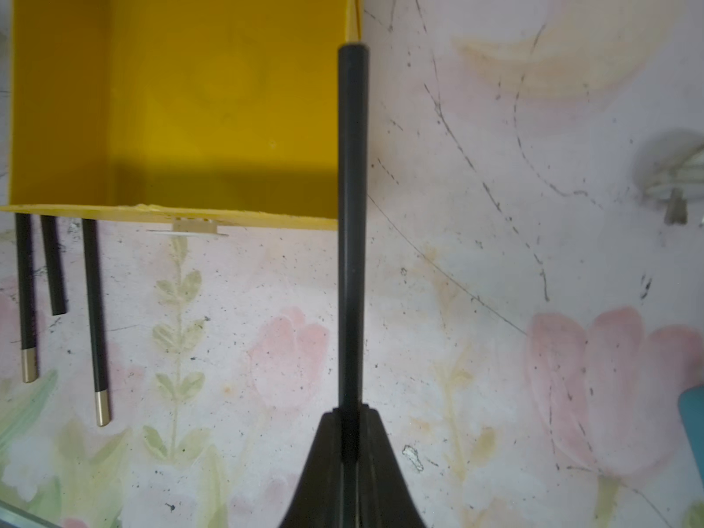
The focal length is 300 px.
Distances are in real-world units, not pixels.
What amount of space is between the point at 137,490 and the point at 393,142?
11.76 inches

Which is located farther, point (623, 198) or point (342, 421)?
point (623, 198)

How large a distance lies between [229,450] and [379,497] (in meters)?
0.194

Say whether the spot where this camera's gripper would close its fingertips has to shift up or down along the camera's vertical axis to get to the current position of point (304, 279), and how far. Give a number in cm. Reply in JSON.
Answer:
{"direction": "up", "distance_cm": 3.9}

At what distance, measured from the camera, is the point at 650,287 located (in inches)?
7.37

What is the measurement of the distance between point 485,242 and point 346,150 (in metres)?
0.153

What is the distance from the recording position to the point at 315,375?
206 mm

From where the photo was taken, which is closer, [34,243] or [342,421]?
[342,421]

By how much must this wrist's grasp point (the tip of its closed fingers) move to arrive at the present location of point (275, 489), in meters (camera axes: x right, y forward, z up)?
(-0.052, 0.113, -0.098)

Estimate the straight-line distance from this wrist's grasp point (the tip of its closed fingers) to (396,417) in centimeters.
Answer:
12.0

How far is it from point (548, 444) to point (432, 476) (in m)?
0.076

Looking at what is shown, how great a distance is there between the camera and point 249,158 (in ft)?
0.666

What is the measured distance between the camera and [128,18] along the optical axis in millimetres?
205

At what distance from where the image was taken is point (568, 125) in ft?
0.624

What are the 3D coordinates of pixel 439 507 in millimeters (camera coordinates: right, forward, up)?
(58, 200, -150)

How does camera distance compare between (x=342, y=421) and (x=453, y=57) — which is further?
(x=453, y=57)

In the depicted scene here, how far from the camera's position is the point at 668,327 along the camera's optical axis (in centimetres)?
18.7

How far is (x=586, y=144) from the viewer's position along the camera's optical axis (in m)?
0.189

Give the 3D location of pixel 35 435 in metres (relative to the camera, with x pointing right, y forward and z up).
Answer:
(-0.244, 0.225, -0.124)

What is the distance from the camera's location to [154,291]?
0.708ft

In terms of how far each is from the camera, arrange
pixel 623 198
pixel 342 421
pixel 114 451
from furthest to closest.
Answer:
pixel 114 451 → pixel 623 198 → pixel 342 421

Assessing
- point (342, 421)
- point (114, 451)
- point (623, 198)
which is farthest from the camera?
point (114, 451)

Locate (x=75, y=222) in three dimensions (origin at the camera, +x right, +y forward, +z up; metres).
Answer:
(-0.212, 0.221, 0.029)

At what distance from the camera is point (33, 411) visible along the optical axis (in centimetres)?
22.5

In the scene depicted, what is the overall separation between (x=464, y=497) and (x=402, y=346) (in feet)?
0.326

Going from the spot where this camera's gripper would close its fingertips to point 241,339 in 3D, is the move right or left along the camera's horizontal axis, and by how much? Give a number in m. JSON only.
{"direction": "left", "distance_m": 0.077}
